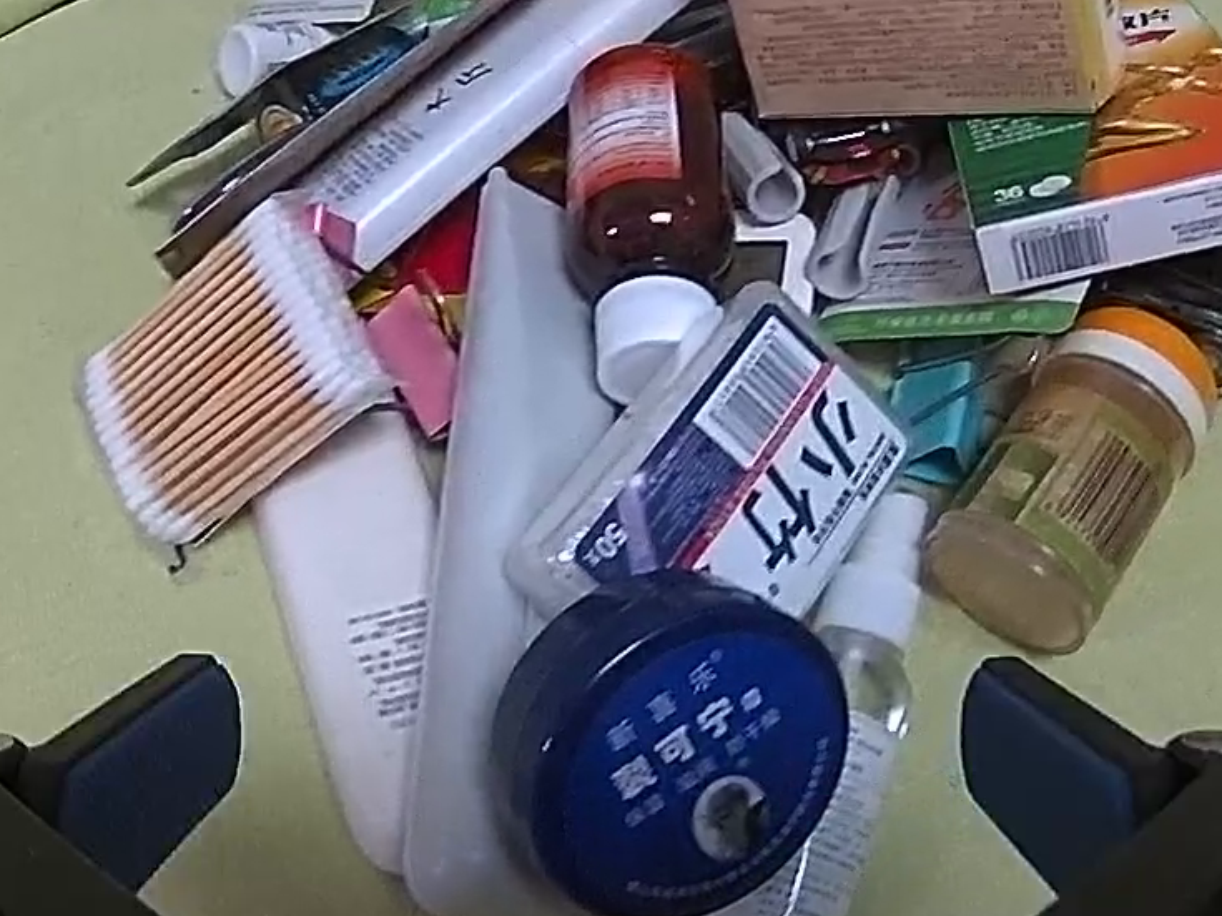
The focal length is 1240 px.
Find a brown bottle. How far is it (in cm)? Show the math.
Pixel: (650, 231)
Edge pixels: (567, 224), (732, 224)
Size in pixels = 732 − 567 = 165 px
True size ≈ 4.1 cm
Depth = focal length × true size / size in pixels = 1240 × 4.1 / 165 = 30.8 cm
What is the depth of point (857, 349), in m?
0.321
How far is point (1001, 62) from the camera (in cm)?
28.8
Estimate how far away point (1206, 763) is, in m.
0.093
